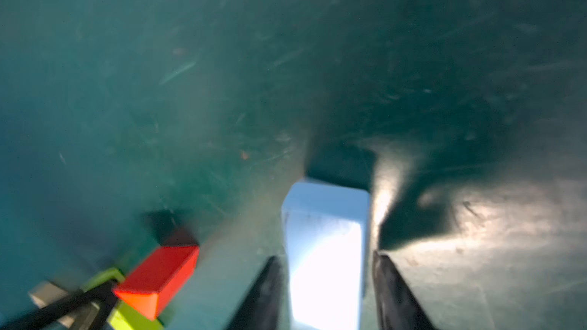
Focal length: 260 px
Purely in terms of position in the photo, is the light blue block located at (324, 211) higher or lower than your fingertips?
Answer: Higher.
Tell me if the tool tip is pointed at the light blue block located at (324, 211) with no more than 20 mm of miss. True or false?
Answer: False.
